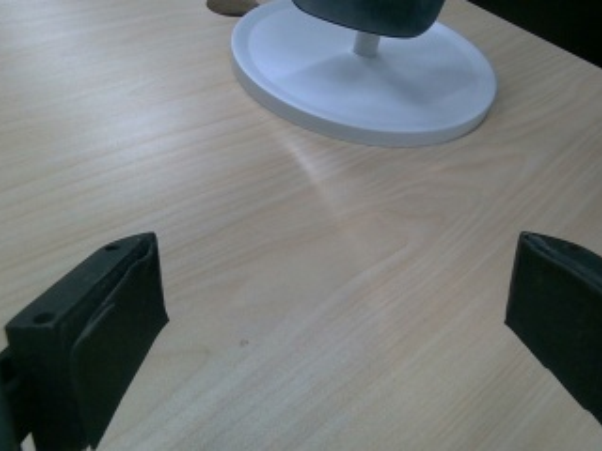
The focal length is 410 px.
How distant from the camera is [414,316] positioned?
186mm

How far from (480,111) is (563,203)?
0.272 ft

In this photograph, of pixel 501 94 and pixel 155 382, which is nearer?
pixel 155 382

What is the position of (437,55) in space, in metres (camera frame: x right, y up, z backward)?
(0.110, 0.138, -0.330)

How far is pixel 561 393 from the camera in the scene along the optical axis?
0.172m

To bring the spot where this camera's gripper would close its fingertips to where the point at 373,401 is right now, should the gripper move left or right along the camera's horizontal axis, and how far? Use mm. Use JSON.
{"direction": "right", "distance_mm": 20}

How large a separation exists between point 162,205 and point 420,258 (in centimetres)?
13.5

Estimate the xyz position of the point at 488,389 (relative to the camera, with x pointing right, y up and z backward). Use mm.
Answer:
(77, -68, -169)

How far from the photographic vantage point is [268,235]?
0.674ft

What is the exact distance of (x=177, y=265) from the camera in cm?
18.7

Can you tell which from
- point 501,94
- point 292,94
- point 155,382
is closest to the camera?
point 155,382

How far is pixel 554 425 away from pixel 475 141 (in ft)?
0.593

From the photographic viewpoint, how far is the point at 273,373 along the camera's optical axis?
6.36 inches

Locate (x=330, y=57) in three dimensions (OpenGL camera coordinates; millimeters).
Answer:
(22, 127, -308)

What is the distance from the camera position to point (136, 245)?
8.5 cm

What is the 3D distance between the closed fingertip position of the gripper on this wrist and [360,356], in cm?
7.7

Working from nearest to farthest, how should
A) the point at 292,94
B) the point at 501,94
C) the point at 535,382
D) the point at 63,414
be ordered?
1. the point at 63,414
2. the point at 535,382
3. the point at 292,94
4. the point at 501,94

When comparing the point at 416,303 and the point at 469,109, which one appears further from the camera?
the point at 469,109

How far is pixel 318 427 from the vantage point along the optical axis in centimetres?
15.1

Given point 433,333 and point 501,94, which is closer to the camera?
point 433,333

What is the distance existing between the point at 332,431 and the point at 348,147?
166mm

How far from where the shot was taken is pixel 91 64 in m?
0.283

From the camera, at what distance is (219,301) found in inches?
7.03

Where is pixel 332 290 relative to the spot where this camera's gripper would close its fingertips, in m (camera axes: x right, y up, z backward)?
(0.006, -0.024, -0.077)

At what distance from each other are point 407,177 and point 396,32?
0.088 m

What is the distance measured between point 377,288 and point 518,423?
3.03 inches

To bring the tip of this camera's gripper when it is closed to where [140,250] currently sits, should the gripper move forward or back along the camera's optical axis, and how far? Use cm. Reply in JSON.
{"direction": "back", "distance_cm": 2.8}
